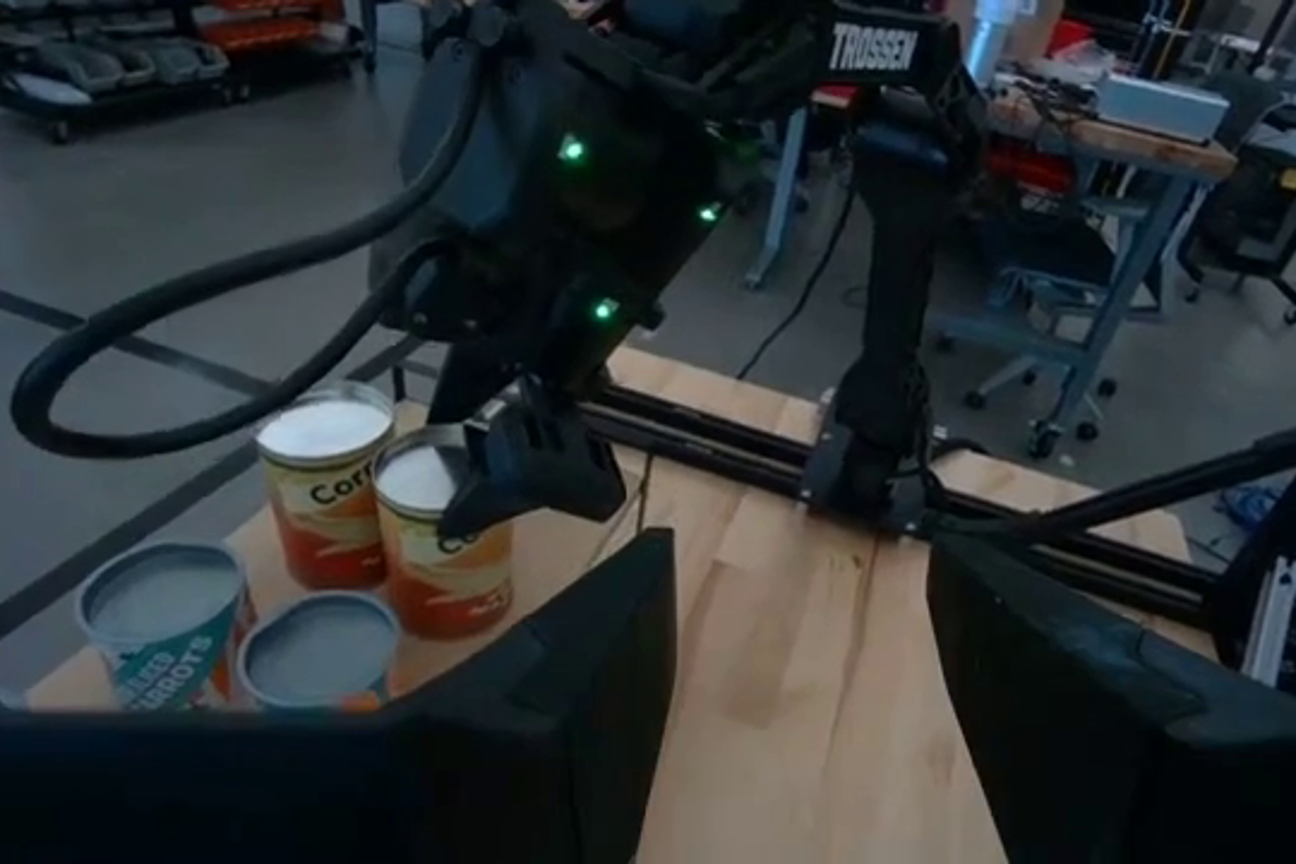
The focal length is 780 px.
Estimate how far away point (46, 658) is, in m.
1.444
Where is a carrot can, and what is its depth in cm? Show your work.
Position in the image: (450, 574)
Edge pixels: (434, 429), (458, 636)
Apparent span = sqrt((458 - 434)^2 + (636 - 429)^2) = 208 px
Real span ≈ 11.3 cm
Distance from the camera = focal length * real span / apparent span = 780 * 11.3 / 208 = 42.4 cm
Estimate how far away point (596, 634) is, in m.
0.072
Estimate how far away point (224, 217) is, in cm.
294.8
